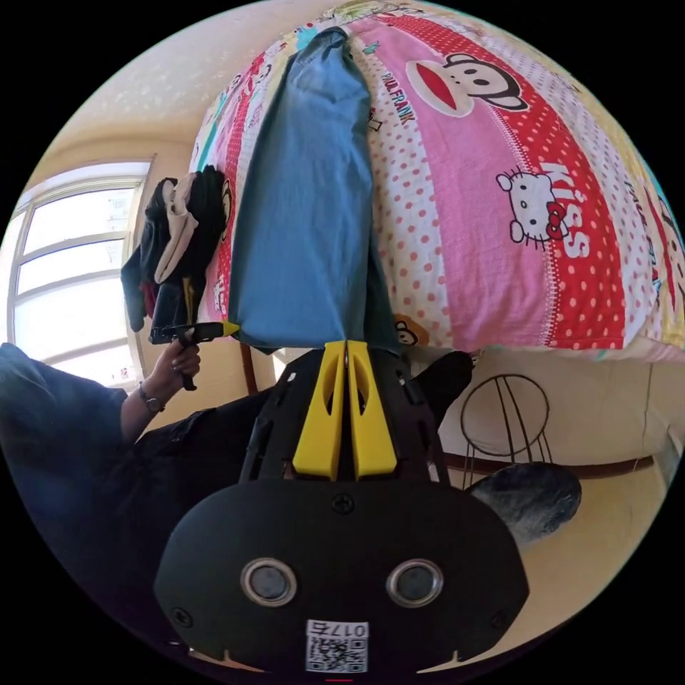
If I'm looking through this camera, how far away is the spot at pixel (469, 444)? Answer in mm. Approx. 740 mm.
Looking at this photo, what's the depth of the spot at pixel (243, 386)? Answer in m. Approx. 1.451 m.
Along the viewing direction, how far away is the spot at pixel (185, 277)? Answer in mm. Approx. 468 mm.
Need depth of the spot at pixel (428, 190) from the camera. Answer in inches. Approx. 6.0 in.
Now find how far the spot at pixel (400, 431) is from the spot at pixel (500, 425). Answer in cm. Approx. 90.6 cm.
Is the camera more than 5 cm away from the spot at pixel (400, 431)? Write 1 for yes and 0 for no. 1
